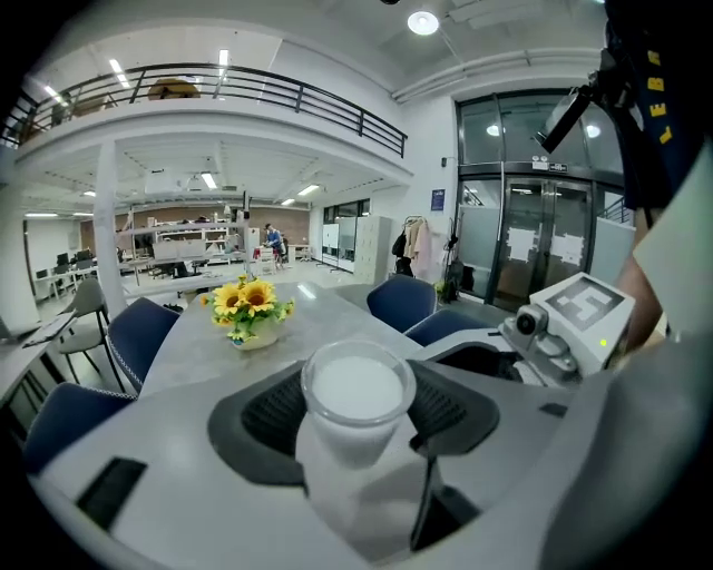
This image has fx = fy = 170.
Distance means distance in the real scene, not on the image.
The straight-line distance between the spot at (246, 266) and the spot at (220, 263) is 15.6 ft.
Of the spot at (246, 266) and the spot at (220, 263), the more distant from the viewpoint is the spot at (220, 263).
The spot at (285, 175) appears at a camera distance of 12.0 ft.
As the crow flies, the spot at (256, 206) to the spot at (285, 175) is 6.9 ft.
From where the picture was taken, the spot at (296, 215) is about 18.5 ft away.
